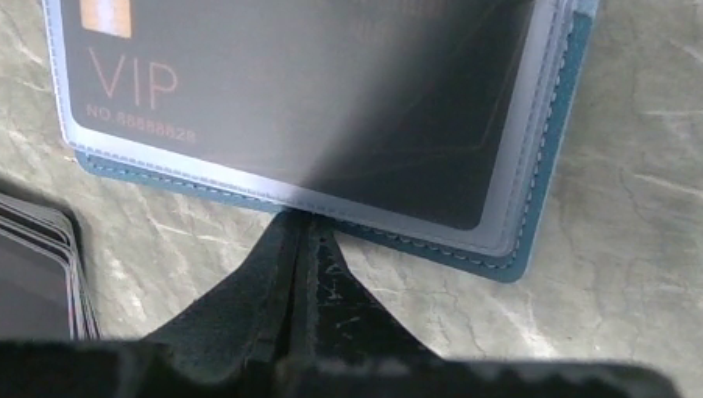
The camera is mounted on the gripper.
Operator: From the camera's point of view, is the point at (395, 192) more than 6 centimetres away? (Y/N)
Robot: Y
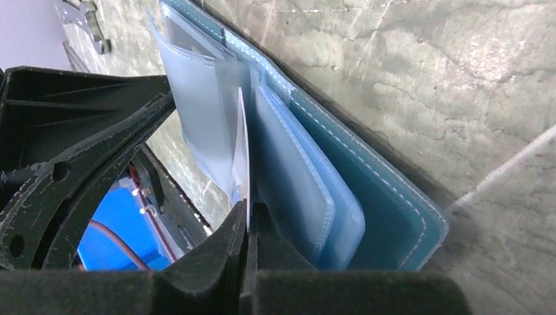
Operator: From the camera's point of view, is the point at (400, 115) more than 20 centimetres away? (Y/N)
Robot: N
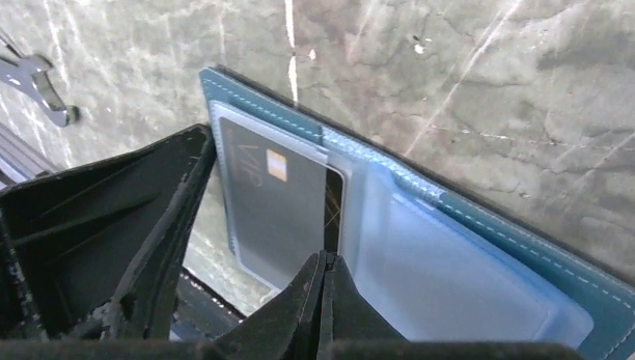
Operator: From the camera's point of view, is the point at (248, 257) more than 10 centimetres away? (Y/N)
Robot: Y
